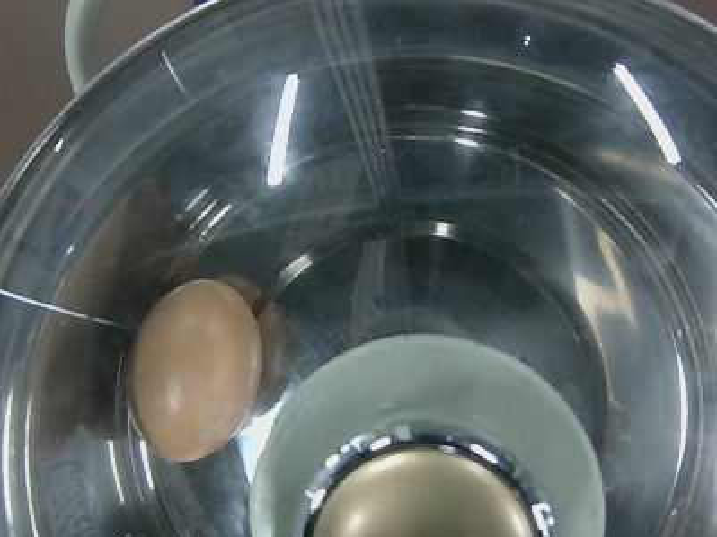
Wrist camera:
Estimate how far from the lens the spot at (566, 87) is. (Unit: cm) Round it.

21 centimeters.

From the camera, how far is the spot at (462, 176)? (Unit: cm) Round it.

26 centimeters.

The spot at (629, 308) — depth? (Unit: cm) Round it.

26 centimeters.

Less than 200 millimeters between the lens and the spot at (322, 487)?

Yes.

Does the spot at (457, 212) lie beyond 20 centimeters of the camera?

Yes.

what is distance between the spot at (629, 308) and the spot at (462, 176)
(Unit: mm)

68 millimeters.

